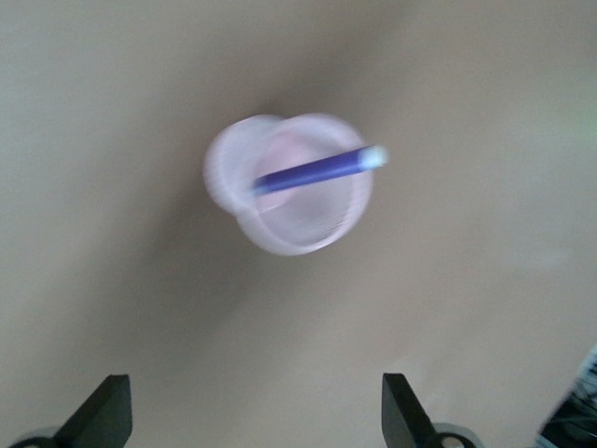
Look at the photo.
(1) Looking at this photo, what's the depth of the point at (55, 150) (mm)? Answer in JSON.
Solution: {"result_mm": 297}
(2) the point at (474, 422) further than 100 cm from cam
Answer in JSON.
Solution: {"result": false}
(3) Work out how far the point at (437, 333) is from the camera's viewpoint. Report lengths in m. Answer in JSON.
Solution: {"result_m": 0.511}
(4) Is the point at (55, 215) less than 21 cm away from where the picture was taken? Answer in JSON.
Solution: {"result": false}
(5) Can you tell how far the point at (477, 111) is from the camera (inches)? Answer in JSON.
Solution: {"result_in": 17.8}
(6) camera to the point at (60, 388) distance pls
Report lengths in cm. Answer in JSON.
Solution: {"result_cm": 34.0}
